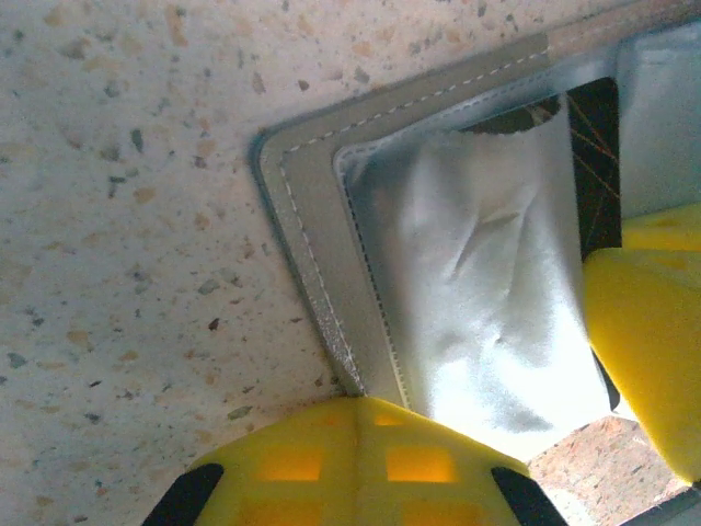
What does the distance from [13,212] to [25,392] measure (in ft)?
0.094

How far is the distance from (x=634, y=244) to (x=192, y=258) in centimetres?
9.4

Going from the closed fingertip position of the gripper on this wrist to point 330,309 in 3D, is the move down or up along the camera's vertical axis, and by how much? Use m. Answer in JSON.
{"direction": "up", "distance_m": 0.025}

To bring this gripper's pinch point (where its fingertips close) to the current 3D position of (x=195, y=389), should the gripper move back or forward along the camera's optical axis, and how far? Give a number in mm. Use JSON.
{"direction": "back", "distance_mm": 17}

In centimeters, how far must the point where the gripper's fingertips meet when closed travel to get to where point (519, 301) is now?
4.5

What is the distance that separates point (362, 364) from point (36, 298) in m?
0.057

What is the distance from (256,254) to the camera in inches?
2.86

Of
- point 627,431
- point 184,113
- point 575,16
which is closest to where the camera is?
point 184,113

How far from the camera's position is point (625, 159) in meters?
0.098

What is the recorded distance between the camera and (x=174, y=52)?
5.8 cm

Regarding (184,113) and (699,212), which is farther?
(699,212)

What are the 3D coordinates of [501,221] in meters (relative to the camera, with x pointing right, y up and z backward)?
(0.031, 0.008, -0.087)

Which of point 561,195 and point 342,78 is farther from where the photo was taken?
point 561,195

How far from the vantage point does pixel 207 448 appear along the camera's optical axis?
0.082 meters

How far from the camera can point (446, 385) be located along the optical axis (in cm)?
9.8

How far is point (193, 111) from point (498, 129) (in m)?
0.054

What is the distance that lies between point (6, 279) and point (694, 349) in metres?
0.106

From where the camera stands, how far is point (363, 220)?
0.254 feet

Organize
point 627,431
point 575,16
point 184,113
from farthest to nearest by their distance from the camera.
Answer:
1. point 627,431
2. point 575,16
3. point 184,113

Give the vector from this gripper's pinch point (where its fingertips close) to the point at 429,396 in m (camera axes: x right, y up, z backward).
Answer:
(0.017, 0.004, -0.004)

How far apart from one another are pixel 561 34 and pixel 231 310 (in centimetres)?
8.2

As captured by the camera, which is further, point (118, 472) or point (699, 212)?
point (699, 212)

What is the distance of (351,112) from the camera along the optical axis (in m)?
0.071

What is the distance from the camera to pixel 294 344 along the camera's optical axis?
8.2 centimetres

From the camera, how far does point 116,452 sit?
2.93 inches

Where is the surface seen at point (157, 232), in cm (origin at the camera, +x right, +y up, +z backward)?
(-3.0, 0.5, -6.5)

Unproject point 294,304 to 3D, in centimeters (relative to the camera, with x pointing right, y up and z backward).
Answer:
(-1.0, -0.8, -7.9)
